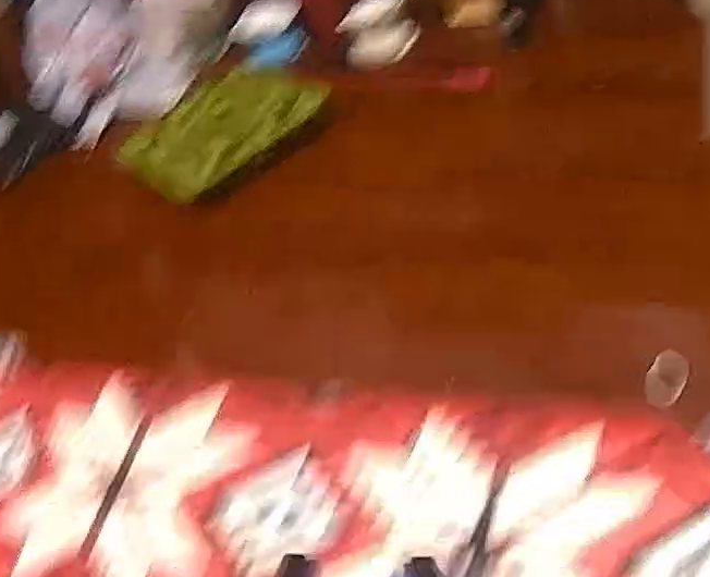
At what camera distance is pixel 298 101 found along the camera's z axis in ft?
4.579

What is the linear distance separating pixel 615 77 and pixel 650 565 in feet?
4.062

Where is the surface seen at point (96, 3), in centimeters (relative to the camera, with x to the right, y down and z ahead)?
(-64.0, -72.5, 187.4)

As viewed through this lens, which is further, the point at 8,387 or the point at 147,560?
the point at 8,387

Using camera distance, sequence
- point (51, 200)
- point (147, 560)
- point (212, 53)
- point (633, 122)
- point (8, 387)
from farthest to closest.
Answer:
point (212, 53) → point (51, 200) → point (633, 122) → point (8, 387) → point (147, 560)

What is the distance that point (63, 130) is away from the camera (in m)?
1.715

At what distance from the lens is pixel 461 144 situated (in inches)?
50.29

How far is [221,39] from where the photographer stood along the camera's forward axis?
1.725 metres

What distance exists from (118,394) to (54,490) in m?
0.046

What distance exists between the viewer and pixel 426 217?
3.836ft

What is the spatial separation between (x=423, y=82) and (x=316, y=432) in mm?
1260

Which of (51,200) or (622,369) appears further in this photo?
(51,200)

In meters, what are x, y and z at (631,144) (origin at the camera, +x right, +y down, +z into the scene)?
(0.414, -0.224, 1.164)

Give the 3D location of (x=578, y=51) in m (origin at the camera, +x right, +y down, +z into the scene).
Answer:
(0.402, -0.436, 1.391)

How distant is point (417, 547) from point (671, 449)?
0.081 metres

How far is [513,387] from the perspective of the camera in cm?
91.3

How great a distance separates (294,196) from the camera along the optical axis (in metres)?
1.297

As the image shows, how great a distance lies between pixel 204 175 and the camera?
1317 mm

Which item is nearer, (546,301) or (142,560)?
(142,560)

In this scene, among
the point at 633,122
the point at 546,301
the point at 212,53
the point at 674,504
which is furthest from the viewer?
the point at 212,53

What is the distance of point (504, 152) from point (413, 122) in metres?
0.198

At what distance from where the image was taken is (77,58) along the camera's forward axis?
1823 mm

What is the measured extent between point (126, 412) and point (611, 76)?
3.976 ft
